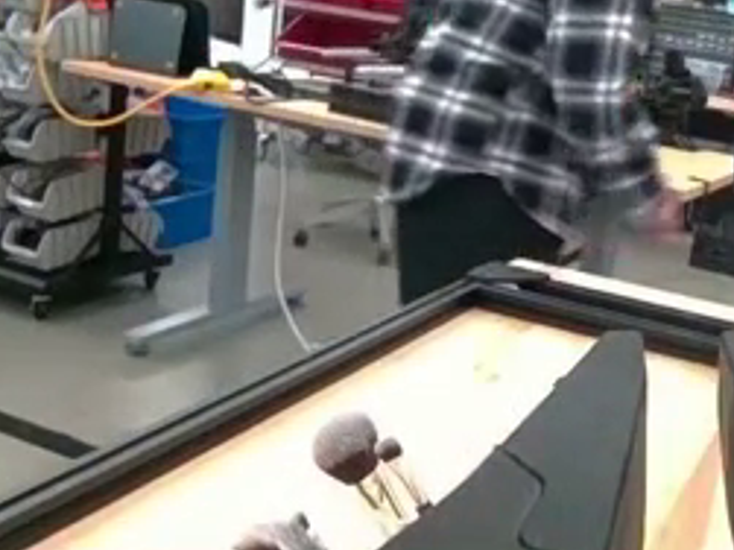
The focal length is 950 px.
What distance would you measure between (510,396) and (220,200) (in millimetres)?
2594

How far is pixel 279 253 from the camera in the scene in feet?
11.20

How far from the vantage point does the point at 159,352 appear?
3.01m

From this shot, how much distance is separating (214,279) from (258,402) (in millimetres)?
2641

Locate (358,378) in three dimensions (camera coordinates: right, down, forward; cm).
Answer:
(-0.3, 7.2, 68.8)

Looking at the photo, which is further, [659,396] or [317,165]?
[317,165]

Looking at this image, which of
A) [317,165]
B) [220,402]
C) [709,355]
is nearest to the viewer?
[220,402]

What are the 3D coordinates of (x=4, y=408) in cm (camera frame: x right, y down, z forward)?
(-85.5, 31.9, 260.5)

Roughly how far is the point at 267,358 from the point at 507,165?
1665 millimetres

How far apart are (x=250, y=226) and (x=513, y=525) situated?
125.28 inches

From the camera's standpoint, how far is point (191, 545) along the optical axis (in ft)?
1.59

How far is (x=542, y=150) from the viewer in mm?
1465

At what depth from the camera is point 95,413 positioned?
2590 millimetres

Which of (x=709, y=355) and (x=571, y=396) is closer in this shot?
(x=571, y=396)

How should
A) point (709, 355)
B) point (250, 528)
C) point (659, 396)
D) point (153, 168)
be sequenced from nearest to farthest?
point (250, 528) → point (659, 396) → point (709, 355) → point (153, 168)

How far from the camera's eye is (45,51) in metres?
2.90

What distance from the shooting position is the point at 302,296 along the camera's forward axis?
3.44 meters

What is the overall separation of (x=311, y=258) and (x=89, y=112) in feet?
3.58

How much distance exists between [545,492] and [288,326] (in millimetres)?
3183

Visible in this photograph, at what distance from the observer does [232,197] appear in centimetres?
318.0

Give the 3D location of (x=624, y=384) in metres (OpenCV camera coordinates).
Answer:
(0.024, 0.010, 0.087)

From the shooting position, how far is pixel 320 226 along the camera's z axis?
425.9 cm

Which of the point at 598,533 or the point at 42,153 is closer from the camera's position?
the point at 598,533
